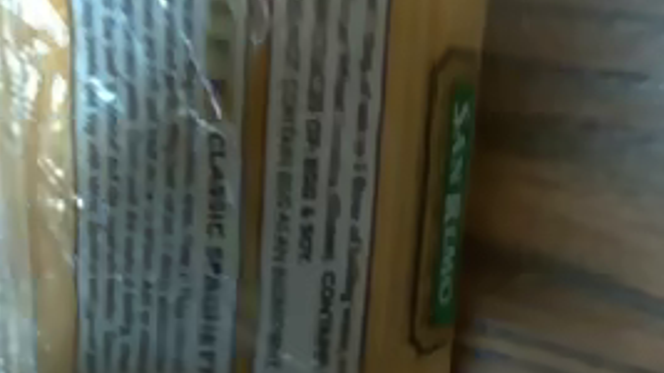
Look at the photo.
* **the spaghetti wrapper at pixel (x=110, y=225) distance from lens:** 77 mm
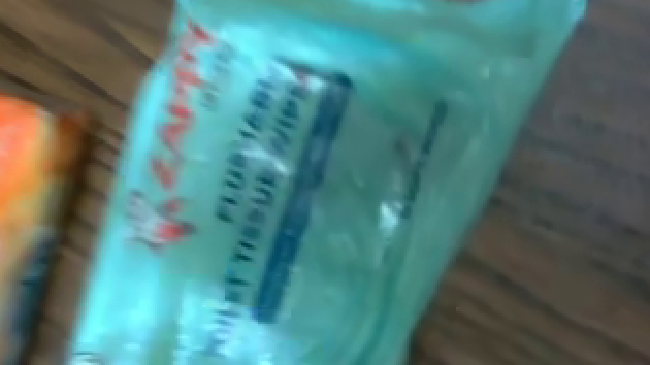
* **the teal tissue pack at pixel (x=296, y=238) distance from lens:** 127 mm
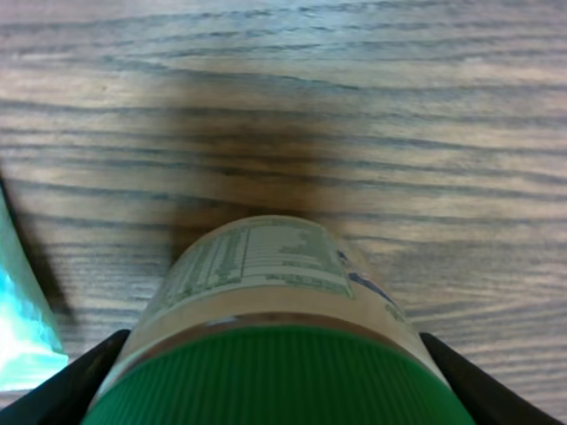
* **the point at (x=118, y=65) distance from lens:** 101 mm
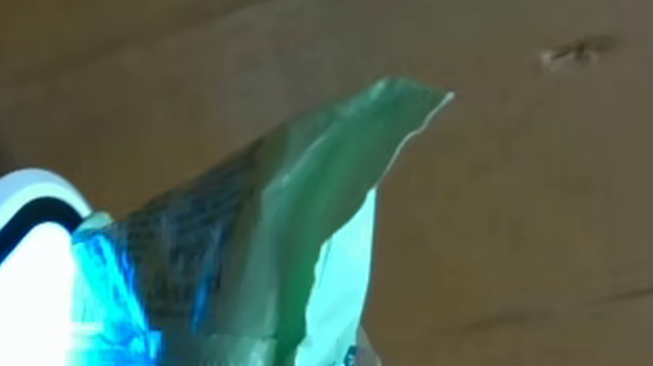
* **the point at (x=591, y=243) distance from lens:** 249 mm
